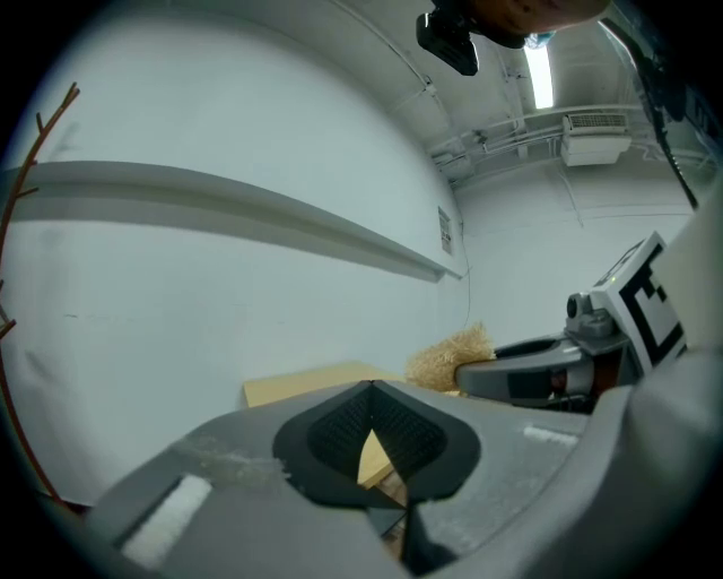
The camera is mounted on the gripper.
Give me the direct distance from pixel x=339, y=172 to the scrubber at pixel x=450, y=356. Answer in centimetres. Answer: The distance is about 92.1 cm.
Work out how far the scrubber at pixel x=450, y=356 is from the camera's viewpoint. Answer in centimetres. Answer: Approximately 13.8 cm.
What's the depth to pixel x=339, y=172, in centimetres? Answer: 75.1 cm, roughly.
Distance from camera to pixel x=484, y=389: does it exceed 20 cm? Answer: no
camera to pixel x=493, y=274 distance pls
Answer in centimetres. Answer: Roughly 183.9 cm.
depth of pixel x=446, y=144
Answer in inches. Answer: 57.7 in, roughly.
